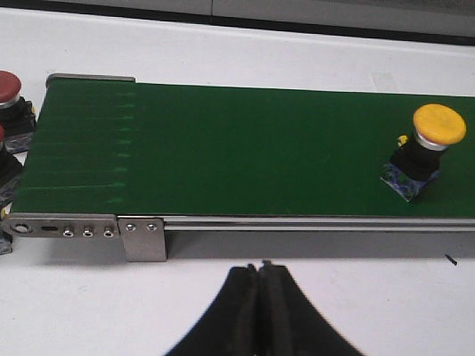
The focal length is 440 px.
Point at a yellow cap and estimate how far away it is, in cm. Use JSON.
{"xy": [438, 122], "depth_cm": 32.8}
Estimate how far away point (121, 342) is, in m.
0.341
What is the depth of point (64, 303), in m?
0.353
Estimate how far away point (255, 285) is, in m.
0.110
